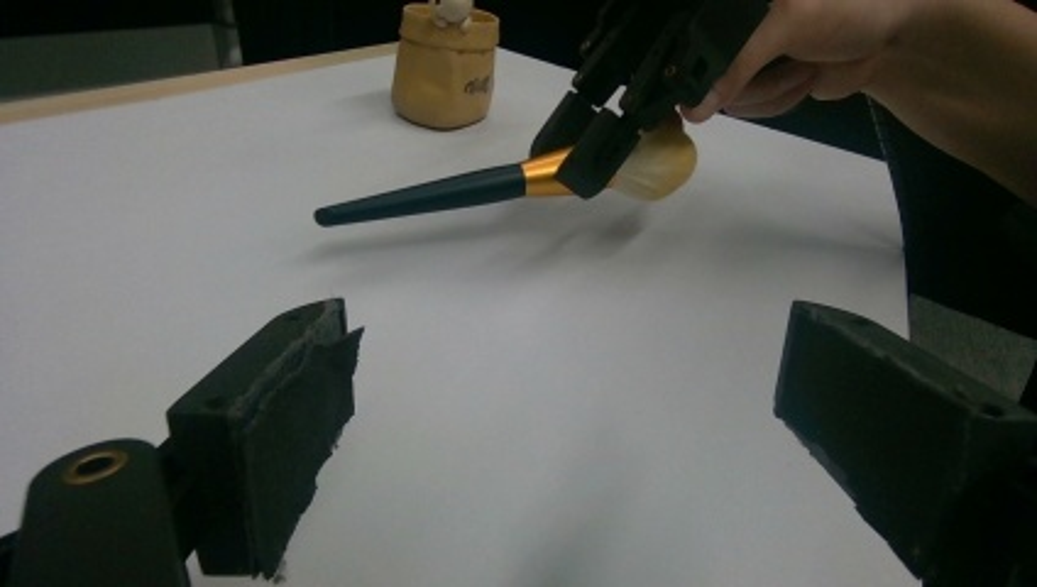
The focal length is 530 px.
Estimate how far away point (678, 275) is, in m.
0.303
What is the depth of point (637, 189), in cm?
27.7
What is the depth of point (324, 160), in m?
0.345
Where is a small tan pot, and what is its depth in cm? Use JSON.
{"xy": [443, 55], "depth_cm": 38.1}
